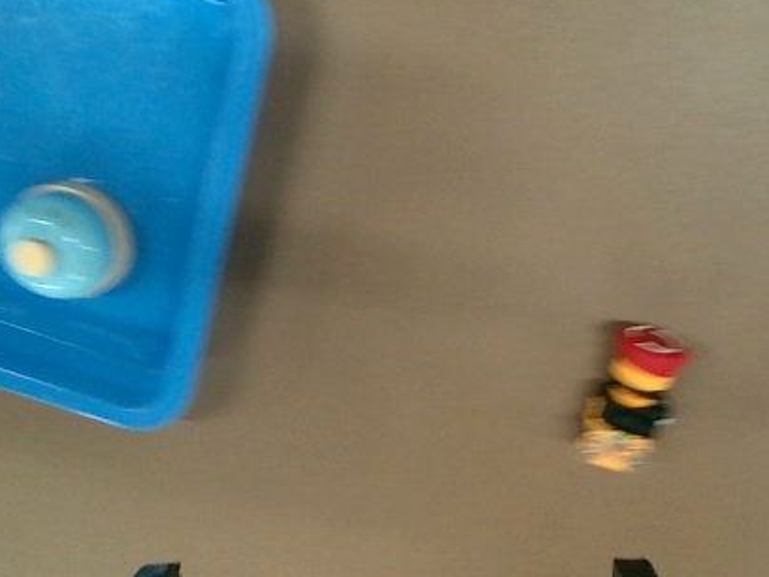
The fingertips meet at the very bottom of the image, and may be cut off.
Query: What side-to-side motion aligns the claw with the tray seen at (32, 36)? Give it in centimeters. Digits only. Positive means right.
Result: -20
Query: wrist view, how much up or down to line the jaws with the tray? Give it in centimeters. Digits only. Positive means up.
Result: 18
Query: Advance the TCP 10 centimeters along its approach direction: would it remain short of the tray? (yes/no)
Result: yes
